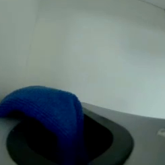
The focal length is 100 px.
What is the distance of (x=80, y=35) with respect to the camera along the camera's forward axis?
138 millimetres

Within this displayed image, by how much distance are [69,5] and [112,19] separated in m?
0.08

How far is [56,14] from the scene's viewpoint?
12.8cm

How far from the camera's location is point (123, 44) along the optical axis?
15.2cm

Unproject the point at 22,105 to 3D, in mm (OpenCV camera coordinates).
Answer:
(-45, 20, 72)

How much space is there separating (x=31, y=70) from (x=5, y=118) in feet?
0.25

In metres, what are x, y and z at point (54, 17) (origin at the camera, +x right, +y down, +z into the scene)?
(-0.041, -0.097, 0.128)

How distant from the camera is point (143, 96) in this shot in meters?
0.16

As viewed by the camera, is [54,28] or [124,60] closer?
[54,28]

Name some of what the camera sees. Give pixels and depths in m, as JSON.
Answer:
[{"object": "blue cloth", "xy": [46, 114], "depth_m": 0.074}]

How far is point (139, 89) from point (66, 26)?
0.15m

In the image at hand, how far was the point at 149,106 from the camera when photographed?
0.548 ft

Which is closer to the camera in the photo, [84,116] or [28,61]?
[84,116]

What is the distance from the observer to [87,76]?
143 millimetres

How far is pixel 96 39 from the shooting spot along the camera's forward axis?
0.14 m

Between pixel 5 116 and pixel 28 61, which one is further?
pixel 28 61

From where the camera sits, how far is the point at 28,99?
74 mm

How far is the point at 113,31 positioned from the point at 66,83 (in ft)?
0.36
